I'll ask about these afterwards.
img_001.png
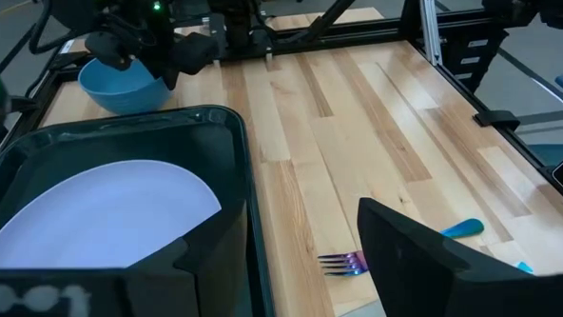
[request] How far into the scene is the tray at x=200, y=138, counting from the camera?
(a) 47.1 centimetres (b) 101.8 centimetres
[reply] a
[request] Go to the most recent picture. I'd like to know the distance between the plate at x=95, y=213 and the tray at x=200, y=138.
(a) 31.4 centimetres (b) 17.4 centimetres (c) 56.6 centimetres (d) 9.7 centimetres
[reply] b
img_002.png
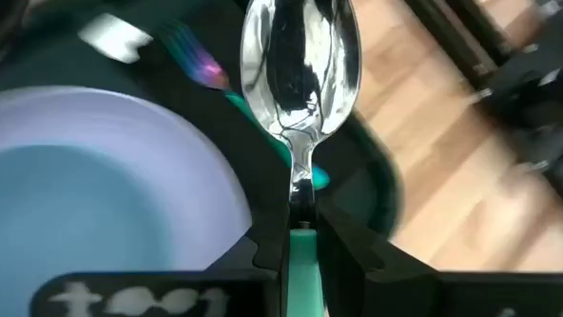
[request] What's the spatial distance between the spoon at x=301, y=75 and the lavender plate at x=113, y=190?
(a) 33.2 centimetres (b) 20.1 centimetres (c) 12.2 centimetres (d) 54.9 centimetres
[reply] b
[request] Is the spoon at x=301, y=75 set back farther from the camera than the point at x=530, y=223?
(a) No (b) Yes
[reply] a
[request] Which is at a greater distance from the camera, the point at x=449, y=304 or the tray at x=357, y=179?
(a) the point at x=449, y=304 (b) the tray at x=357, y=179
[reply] b
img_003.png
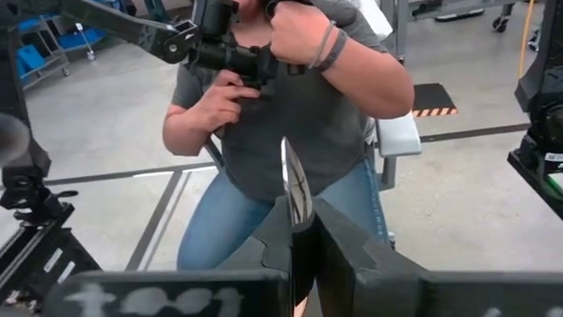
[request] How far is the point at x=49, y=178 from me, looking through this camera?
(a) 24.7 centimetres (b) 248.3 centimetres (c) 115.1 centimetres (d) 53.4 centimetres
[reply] b
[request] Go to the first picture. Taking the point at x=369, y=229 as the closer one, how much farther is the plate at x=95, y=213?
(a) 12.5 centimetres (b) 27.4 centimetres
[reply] b
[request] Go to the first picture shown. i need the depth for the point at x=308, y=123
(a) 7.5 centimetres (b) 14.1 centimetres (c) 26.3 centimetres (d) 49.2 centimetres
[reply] d
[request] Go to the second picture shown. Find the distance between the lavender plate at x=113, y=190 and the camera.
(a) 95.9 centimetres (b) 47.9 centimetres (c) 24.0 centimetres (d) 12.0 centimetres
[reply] c
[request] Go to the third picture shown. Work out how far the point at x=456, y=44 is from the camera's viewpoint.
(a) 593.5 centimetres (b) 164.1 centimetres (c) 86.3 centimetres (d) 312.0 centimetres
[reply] d
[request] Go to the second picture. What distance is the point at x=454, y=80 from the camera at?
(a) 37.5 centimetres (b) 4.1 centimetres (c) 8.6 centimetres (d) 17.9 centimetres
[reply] a
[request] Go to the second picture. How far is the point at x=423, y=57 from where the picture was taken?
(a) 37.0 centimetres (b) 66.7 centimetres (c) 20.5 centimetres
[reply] a
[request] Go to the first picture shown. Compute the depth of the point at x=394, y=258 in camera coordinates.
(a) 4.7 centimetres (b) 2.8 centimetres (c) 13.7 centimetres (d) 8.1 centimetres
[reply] d
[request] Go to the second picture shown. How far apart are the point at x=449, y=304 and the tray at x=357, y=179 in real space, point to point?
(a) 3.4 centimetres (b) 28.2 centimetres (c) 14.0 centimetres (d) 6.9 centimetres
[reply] b
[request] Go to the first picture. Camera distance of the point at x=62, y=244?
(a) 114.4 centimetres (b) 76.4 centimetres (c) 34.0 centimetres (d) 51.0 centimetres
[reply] c
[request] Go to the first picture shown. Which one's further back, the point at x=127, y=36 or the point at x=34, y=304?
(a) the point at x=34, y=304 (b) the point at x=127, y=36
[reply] b
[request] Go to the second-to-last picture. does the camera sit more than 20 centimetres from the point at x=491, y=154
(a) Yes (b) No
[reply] a
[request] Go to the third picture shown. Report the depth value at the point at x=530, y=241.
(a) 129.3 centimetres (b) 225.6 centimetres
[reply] a
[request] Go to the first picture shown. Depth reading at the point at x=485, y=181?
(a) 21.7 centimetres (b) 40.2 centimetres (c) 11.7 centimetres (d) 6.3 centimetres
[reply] b
